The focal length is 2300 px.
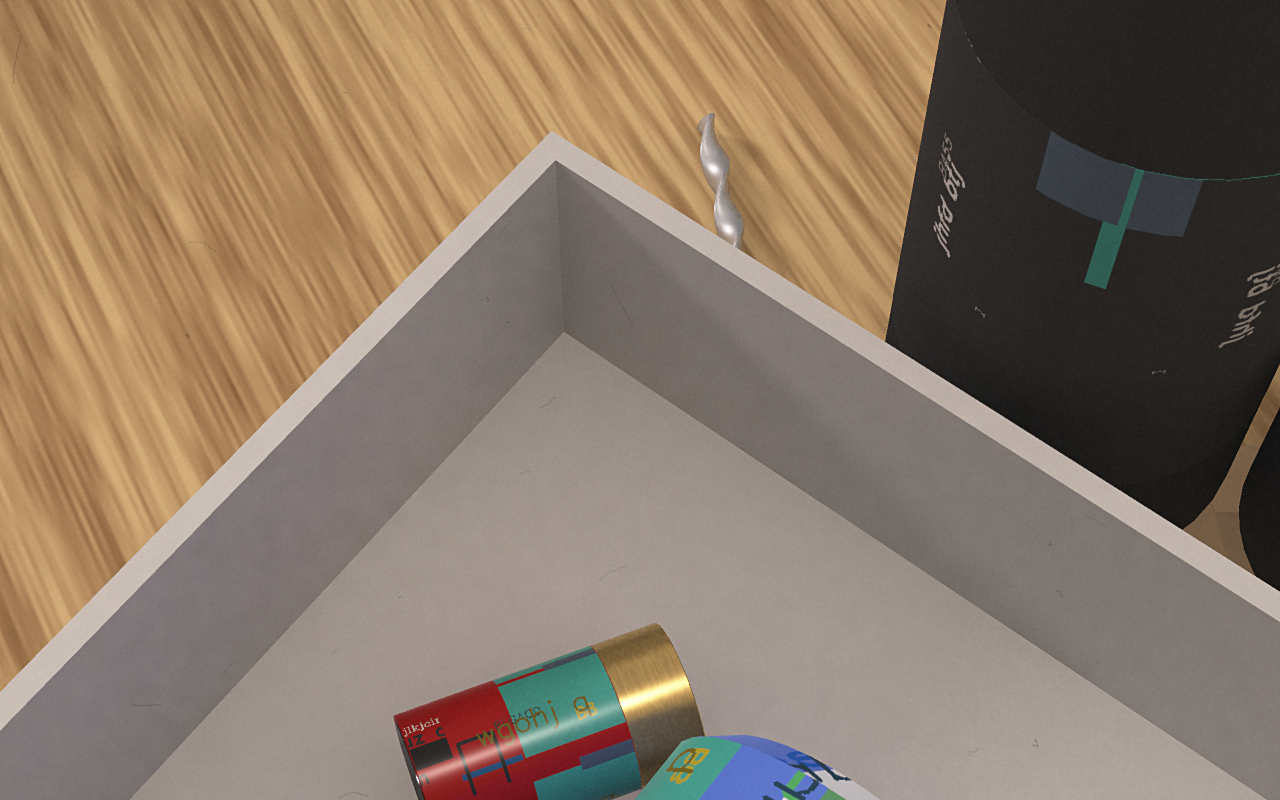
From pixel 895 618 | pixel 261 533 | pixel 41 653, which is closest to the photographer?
pixel 41 653

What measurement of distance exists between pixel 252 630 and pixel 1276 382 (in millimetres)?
256

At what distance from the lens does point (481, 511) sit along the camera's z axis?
54.5 centimetres

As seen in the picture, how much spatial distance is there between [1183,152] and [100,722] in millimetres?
245

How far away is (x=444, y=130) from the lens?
1.985 ft

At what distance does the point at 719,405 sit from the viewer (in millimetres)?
544

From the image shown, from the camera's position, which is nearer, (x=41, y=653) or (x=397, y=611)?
(x=41, y=653)

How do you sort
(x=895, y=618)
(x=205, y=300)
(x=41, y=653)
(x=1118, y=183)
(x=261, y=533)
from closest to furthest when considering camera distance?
(x=1118, y=183) → (x=41, y=653) → (x=261, y=533) → (x=895, y=618) → (x=205, y=300)

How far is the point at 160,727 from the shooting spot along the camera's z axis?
50.1cm

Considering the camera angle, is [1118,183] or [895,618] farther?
[895,618]

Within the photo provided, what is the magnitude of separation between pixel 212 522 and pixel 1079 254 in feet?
0.59

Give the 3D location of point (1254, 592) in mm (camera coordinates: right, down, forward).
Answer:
(122, 38, 456)

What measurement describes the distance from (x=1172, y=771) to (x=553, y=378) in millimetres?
173

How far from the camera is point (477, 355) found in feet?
1.75

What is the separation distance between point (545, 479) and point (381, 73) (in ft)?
0.44

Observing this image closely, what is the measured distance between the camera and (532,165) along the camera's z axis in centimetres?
50.7

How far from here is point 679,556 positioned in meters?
0.54

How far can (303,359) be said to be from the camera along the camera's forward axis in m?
0.57

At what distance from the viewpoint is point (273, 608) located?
51.6cm

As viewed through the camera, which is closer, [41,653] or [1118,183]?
[1118,183]

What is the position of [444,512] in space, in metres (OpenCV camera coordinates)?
(-0.046, 0.027, 0.545)

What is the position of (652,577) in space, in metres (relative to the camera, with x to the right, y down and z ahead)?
(0.003, 0.041, 0.537)

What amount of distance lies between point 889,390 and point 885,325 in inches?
3.58
